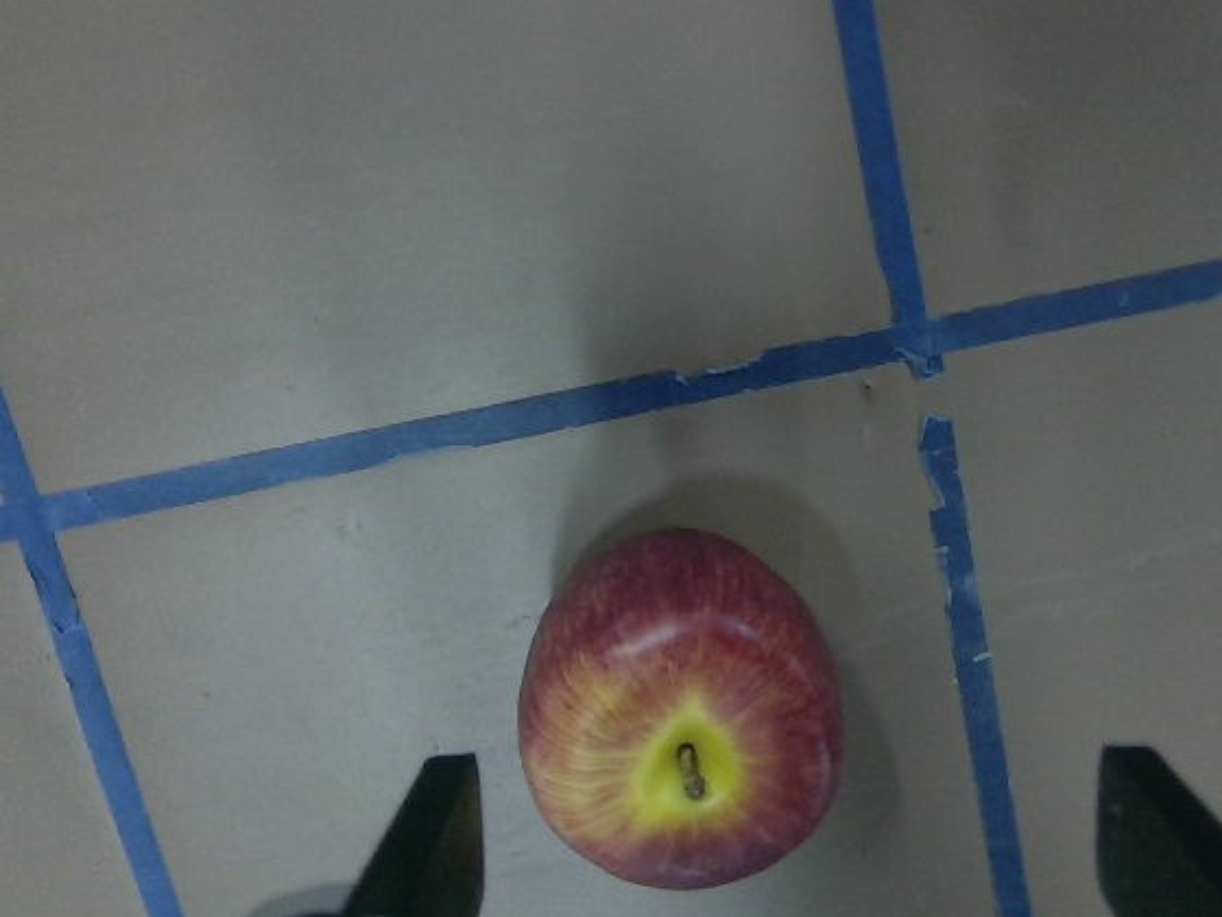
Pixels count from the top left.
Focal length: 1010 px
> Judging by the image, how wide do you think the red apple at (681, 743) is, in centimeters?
6.9 centimeters
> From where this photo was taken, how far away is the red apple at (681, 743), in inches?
8.4 inches
